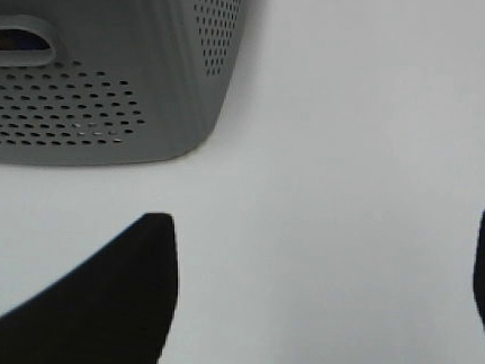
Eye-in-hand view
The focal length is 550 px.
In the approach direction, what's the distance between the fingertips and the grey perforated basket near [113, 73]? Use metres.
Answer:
0.226 metres
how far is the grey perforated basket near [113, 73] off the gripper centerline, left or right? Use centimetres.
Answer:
left 12.7 centimetres
